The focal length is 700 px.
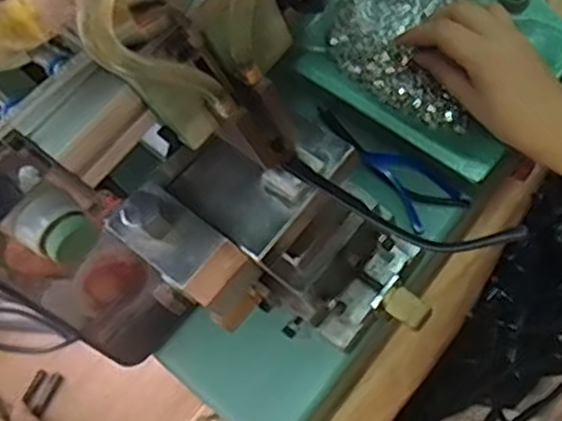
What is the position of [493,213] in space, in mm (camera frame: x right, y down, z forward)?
(161, 3, 514)

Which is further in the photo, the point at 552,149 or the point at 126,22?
the point at 552,149

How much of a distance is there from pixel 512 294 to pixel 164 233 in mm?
326

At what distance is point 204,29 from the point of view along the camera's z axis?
277 mm

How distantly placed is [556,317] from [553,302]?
12 millimetres

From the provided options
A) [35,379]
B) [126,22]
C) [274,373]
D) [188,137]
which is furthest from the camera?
[35,379]

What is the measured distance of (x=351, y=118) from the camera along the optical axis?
512mm

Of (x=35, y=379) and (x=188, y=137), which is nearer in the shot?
(x=188, y=137)

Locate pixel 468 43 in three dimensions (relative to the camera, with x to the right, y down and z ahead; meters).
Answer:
(0.119, -0.106, 0.423)

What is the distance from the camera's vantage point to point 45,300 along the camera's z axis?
442mm

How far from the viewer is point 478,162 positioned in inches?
17.88

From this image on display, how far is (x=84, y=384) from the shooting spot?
1.821ft

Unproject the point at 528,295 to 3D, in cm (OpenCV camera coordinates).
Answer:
(20.4, 7.1, 55.9)

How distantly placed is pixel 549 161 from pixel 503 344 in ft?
0.611

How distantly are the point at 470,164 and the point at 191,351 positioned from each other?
8.66 inches

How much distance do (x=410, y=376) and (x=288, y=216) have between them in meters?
0.219

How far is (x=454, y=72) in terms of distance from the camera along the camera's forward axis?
444 mm

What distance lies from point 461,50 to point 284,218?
0.170 metres

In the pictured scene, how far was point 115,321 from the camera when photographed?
18.54 inches

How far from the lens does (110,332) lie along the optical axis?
0.473 meters

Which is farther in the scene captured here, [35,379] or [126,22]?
[35,379]

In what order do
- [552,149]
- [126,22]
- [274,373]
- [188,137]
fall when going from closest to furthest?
[126,22], [188,137], [552,149], [274,373]

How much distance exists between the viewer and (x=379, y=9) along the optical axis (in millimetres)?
496
